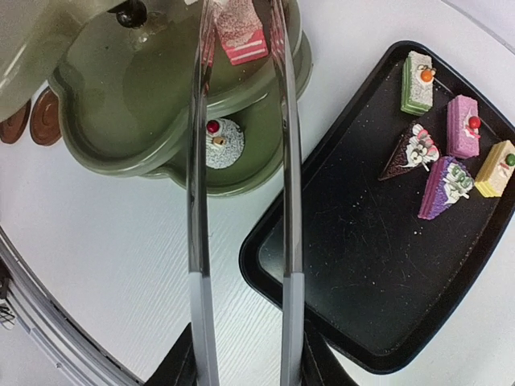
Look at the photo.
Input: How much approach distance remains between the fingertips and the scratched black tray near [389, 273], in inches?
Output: 5.6 in
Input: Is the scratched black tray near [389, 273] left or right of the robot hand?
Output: Right
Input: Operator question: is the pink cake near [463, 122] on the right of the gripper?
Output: Yes
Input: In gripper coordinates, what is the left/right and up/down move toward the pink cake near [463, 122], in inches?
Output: 9.2 in right; 2.1 in up
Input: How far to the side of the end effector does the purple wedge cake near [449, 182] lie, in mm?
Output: 204 mm right
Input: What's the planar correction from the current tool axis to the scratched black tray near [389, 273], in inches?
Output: 6.1 in right; 4.4 in down
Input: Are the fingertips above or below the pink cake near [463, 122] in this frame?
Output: Below
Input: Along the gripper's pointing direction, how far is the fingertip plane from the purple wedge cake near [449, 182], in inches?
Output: 6.0 in
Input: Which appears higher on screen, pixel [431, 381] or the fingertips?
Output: The fingertips
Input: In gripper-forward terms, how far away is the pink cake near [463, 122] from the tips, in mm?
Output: 180 mm
